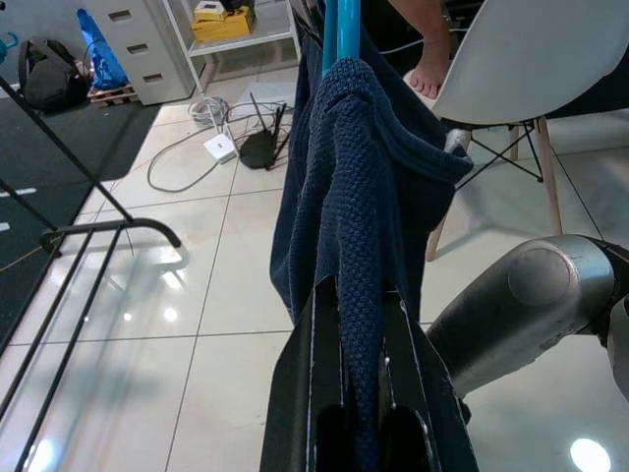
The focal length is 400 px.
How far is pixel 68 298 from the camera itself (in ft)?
3.905

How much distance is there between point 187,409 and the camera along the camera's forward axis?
0.920 m

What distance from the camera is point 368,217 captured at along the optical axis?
0.273 feet

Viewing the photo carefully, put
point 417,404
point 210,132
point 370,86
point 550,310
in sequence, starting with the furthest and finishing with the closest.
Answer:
point 210,132 > point 550,310 > point 370,86 > point 417,404

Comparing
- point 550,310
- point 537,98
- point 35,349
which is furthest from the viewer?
point 35,349

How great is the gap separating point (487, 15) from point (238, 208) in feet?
3.102

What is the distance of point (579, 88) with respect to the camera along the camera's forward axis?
0.703 metres

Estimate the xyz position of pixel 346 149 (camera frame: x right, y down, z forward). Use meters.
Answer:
(0.007, -0.019, 0.092)

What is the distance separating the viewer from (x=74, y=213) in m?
1.440

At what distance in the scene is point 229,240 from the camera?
1262 millimetres

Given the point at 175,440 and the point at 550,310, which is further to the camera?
the point at 175,440

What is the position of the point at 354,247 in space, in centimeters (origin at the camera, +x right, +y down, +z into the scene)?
(0.7, 0.3, 8.0)

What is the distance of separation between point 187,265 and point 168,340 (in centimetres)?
25.4

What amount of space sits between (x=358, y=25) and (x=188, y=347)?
3.374 feet

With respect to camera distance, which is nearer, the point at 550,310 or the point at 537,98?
the point at 550,310

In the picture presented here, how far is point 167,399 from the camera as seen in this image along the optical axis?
94.0 cm

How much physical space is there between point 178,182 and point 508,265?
1352 mm

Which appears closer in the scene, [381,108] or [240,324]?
[381,108]

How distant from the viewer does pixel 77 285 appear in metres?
1.222

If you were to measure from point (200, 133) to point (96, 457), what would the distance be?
1.206 m

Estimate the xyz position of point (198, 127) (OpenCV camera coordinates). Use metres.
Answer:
(-0.507, -0.453, 1.693)

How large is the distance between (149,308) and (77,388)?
0.844 feet

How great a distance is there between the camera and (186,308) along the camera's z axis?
3.638ft
